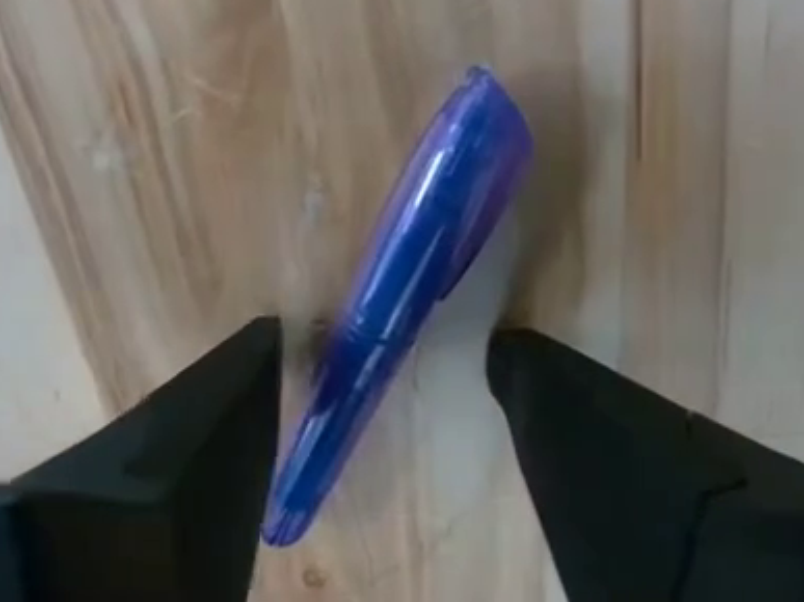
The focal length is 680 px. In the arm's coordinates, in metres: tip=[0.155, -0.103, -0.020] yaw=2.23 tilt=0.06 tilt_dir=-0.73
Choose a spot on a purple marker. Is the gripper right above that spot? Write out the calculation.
Purple marker: at (393, 308)
Going straight down, the gripper lands at: (409, 355)
Gap right in the image ≈ -0.004 m
Gap up in the image ≈ 0.017 m
Image right, in the arm's axes = (cos(yaw), sin(yaw)) = (cos(2.23), sin(2.23)) = (-0.612, 0.790)
Image up, in the arm's axes = (-sin(yaw), cos(yaw)) = (-0.790, -0.612)
Move = gap right · image right + gap up · image up = -0.004 · (-0.612, 0.790) + 0.017 · (-0.790, -0.612) = (-0.011, -0.014) m
Goal = tip + move = (0.155, -0.103) + (-0.011, -0.014) = (0.144, -0.117) m
Distance to move = √((-0.011)² + (-0.014)²) = 0.018 m
Lined up (within 0.02 m)? 0.018 < 0.02, so yes
